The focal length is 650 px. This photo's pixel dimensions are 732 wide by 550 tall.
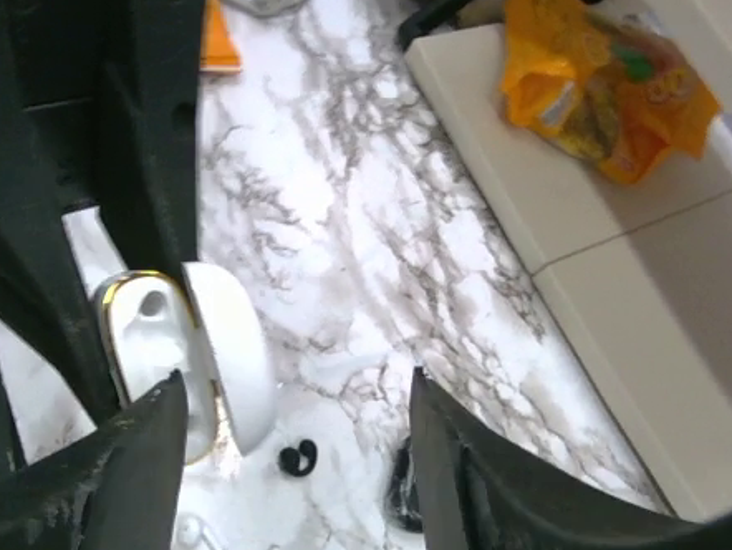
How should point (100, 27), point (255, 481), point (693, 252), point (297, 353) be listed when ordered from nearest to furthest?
1. point (100, 27)
2. point (255, 481)
3. point (297, 353)
4. point (693, 252)

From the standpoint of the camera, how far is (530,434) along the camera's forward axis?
1.596 feet

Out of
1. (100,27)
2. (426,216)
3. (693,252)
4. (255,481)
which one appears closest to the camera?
(100,27)

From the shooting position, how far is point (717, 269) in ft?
1.894

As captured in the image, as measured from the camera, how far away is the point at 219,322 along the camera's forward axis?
158 millimetres

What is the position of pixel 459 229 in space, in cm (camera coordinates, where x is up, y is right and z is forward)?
(3.7, 7.6, 54.5)

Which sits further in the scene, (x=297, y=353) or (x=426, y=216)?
(x=426, y=216)

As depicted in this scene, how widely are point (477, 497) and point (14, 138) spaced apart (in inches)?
4.86

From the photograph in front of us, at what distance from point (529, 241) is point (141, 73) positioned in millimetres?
422

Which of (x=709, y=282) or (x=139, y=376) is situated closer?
(x=139, y=376)

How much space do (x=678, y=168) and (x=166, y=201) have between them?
0.563m

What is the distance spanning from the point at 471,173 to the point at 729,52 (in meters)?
0.235

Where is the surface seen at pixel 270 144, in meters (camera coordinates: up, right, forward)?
(0.104, -0.077, 0.526)

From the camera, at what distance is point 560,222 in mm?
545

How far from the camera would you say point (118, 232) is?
0.630 ft

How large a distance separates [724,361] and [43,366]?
0.513 m

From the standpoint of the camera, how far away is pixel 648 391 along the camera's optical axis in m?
0.497

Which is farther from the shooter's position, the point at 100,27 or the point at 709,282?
the point at 709,282

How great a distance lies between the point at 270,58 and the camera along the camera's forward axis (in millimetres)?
563

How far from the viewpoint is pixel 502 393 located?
494 mm

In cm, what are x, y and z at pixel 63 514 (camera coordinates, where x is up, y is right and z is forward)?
(-2.9, -3.7, 7.5)

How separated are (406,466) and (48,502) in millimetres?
372

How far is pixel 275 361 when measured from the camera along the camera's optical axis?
0.452m
